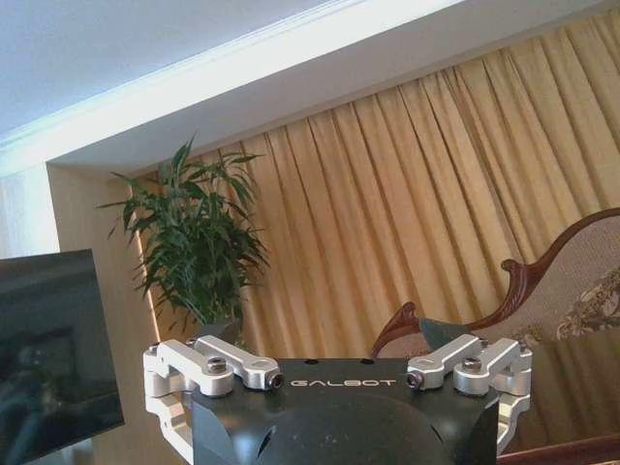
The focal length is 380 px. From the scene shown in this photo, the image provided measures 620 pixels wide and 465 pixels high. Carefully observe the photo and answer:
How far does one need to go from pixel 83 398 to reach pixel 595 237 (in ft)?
8.805

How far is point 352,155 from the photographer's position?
9.100 feet

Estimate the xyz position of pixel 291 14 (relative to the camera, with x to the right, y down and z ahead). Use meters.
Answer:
(-0.110, -1.190, 2.023)

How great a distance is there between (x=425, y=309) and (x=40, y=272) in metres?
2.247

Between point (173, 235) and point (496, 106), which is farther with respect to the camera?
point (496, 106)

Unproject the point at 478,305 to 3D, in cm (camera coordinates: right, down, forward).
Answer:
(108.8, 45.1, 248.1)

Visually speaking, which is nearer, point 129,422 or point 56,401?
point 56,401

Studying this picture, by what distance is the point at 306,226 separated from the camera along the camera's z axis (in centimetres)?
277.6

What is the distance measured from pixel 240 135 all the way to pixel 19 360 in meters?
1.918

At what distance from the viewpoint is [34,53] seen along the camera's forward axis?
181.4 centimetres

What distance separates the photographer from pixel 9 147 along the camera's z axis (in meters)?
2.337

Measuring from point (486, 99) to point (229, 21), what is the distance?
1.800 m

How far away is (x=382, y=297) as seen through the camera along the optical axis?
2606 millimetres

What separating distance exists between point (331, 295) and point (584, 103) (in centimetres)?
213.9

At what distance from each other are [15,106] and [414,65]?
2.378 metres

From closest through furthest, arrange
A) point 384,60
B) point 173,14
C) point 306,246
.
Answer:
1. point 173,14
2. point 384,60
3. point 306,246

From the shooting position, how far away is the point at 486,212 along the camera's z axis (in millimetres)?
2493

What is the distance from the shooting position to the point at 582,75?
2.548 meters

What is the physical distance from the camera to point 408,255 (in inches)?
102.46

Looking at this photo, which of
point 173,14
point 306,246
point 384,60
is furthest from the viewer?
point 306,246

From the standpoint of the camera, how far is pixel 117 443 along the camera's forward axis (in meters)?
2.223

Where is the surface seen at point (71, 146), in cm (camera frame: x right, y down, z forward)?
(-144.7, -54.2, 227.4)

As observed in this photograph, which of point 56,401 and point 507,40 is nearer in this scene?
point 56,401
